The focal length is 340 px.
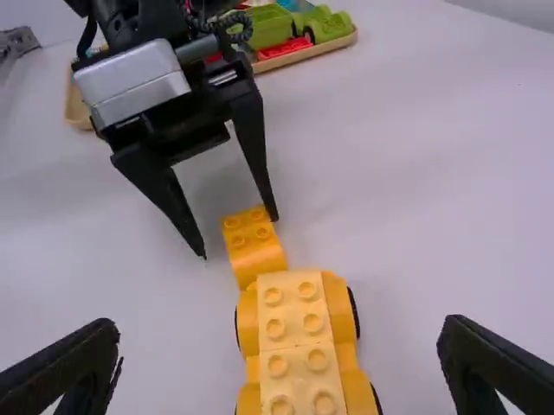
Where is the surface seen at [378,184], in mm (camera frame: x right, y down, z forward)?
(76, -21, 258)

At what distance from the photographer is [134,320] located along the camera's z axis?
208 mm

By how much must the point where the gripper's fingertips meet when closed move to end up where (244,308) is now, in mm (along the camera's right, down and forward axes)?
(-17, 12, 69)

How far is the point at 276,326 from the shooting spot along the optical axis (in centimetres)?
14.9

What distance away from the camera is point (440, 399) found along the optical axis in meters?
0.15

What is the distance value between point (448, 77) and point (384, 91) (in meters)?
0.07

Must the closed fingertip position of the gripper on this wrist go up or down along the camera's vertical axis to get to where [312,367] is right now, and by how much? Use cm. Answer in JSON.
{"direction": "down", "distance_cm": 2.6}

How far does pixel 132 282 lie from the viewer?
0.23 metres

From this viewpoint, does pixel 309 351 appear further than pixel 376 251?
No

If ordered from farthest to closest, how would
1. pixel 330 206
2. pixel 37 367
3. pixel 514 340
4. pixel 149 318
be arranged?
pixel 330 206
pixel 149 318
pixel 514 340
pixel 37 367

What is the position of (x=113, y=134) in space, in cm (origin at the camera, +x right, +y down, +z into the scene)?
(-9.7, -4.6, 20.0)

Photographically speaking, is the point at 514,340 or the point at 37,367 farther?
the point at 514,340

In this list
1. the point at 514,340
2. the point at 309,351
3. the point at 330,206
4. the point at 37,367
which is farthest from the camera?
the point at 330,206

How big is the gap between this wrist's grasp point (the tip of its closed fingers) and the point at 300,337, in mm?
53

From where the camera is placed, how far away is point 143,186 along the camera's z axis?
0.20m

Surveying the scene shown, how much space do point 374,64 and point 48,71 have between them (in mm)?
511

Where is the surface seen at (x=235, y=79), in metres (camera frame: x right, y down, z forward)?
(-0.026, -0.080, 0.205)

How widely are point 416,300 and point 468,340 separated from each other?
11.6 cm

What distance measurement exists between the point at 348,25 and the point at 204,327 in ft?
1.32

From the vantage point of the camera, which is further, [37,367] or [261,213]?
[261,213]

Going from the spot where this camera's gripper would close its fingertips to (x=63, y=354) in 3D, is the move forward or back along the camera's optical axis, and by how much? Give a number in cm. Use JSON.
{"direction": "back", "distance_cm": 2.3}

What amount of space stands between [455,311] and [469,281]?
0.073 feet

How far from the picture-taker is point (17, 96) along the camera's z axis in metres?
0.49

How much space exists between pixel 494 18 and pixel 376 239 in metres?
0.40

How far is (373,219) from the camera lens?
235 mm

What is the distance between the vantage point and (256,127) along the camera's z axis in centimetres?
20.4

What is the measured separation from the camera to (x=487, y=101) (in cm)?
31.1
